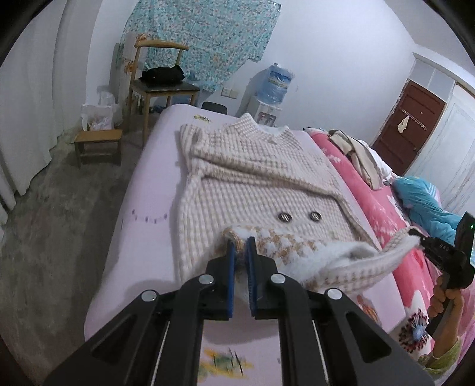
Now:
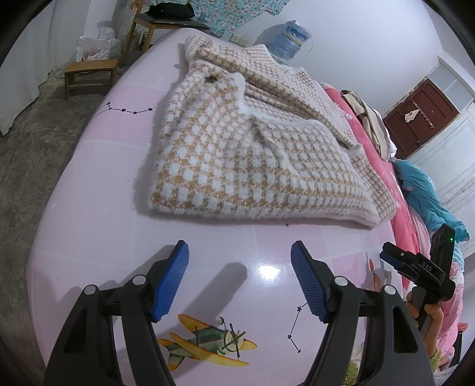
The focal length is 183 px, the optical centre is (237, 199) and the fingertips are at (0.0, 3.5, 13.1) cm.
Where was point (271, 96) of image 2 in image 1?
[257, 178]
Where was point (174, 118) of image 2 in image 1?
[184, 226]
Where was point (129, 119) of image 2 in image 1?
[153, 227]
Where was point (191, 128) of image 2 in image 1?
[197, 235]
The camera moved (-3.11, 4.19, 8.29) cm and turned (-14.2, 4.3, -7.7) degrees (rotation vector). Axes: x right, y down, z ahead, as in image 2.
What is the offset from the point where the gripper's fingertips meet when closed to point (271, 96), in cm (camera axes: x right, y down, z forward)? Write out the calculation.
Match in image 1: (257, 178)
Lens distortion: too large to triangulate
Depth: about 25.8 cm
Right of the camera: about 5.5 cm
Down from the camera: about -16.5 cm
From the fingertips = (right, down, depth) - fingertips = (5.5, -16.5, 25.8) - (0.0, 3.5, 13.1) = (5.5, -20.0, 12.7) cm
Between the fingers? no
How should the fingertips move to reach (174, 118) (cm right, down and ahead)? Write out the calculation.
Match in image 1: (184, 226)
Lens distortion: too large to triangulate
Depth: about 14.7 cm
Right of the camera: about -5.7 cm
Down from the camera: about -7.4 cm
From the fingertips = (right, down, depth) - fingertips = (-5.7, -7.4, 14.7) - (0.0, 3.5, 13.1) = (-5.7, -10.9, 1.6) cm
Between the fingers? no
